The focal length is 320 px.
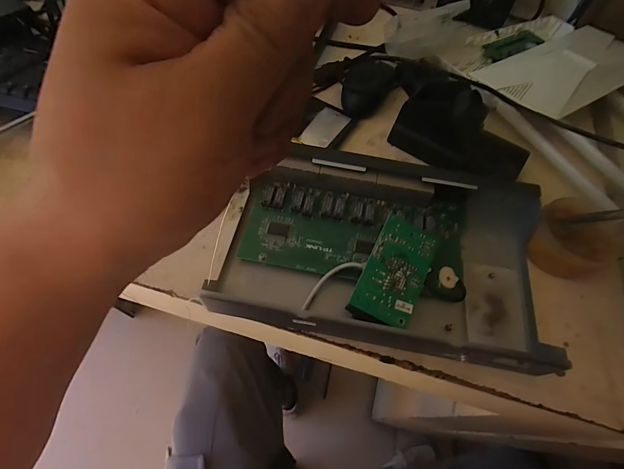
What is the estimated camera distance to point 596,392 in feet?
0.851

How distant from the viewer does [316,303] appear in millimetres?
291

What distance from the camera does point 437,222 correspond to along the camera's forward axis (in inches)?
12.90

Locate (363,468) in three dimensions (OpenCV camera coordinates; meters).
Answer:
(0.145, 0.654, 0.879)

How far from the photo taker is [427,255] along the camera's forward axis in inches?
11.11

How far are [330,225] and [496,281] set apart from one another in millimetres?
170

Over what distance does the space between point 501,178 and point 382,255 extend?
0.182 metres

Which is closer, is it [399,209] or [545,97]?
[399,209]

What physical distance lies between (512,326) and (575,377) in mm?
61

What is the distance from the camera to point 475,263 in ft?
1.035

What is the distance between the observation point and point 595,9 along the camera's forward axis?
45.3cm

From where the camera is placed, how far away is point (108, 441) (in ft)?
2.864

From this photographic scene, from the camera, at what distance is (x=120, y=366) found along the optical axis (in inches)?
37.04

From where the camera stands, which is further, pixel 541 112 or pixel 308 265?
pixel 541 112

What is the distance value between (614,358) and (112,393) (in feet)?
3.625

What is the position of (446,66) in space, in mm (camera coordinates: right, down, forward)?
(186, -230, 441)

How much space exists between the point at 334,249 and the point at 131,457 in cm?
95.3

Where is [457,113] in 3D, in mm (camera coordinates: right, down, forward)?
(154, -127, 336)

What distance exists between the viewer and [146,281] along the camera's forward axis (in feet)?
0.992

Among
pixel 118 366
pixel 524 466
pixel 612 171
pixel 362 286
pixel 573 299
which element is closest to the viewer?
pixel 362 286

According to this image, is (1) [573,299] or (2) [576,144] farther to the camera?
(2) [576,144]

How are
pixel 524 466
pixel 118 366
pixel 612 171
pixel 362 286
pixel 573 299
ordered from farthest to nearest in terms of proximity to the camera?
1. pixel 118 366
2. pixel 524 466
3. pixel 612 171
4. pixel 573 299
5. pixel 362 286

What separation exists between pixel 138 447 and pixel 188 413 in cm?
57.3
